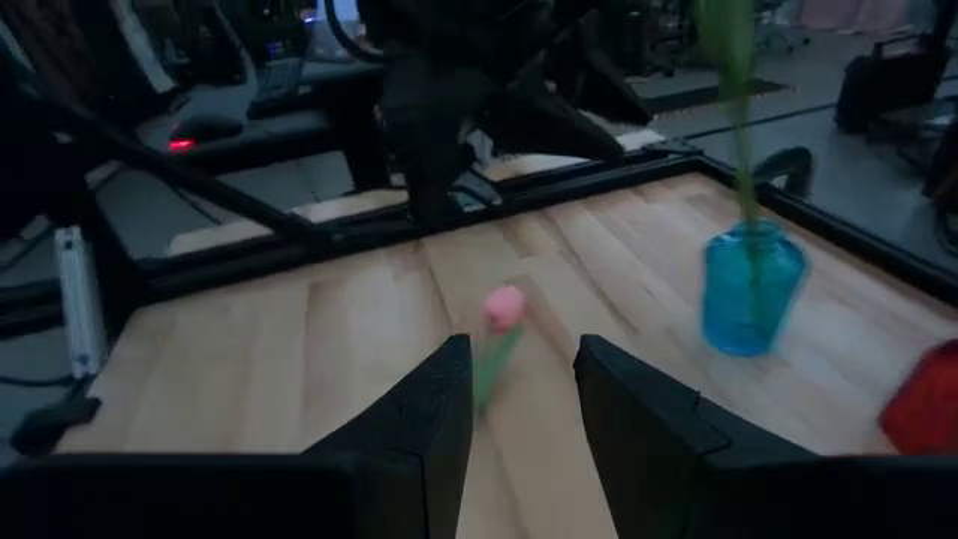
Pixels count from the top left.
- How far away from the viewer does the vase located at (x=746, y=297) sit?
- 0.353 m.
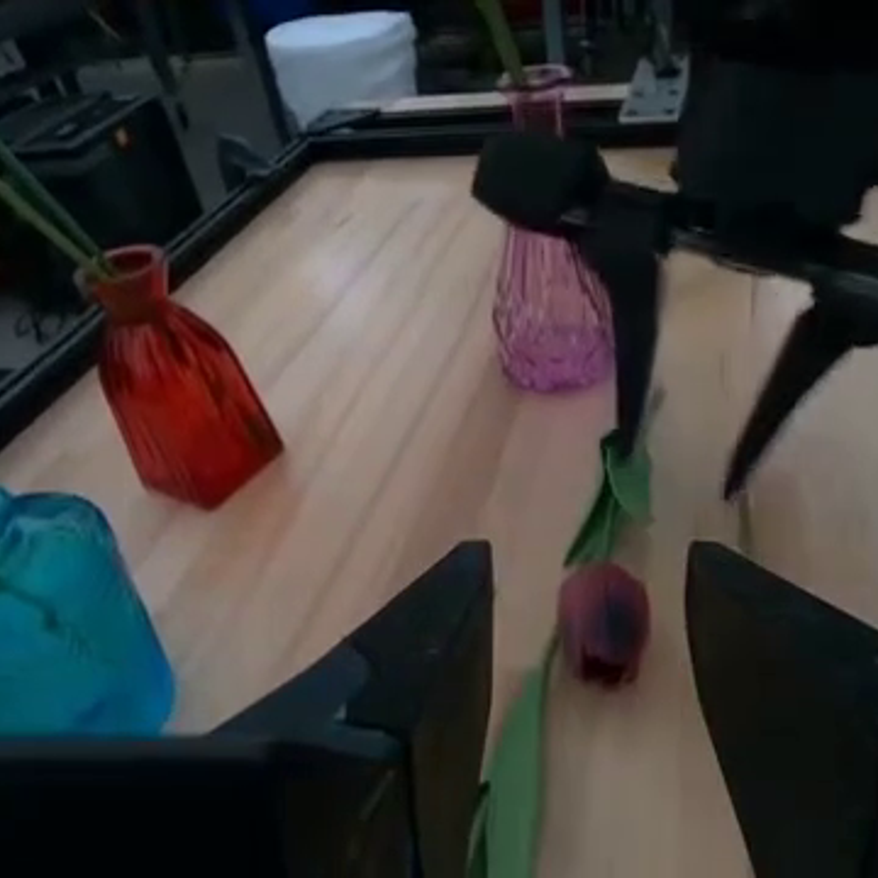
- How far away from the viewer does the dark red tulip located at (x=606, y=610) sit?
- 0.259 m.
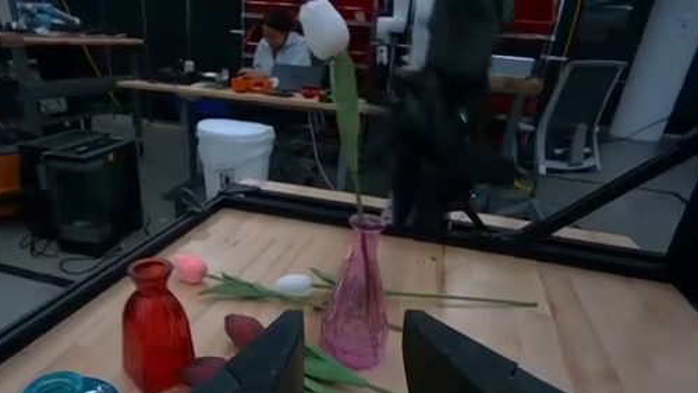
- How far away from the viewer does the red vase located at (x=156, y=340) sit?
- 0.388 m.
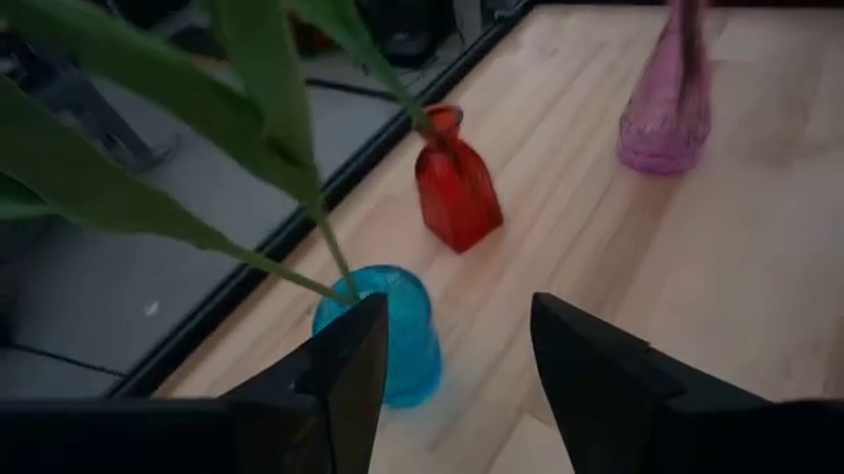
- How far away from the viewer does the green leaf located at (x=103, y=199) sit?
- 0.110 m.
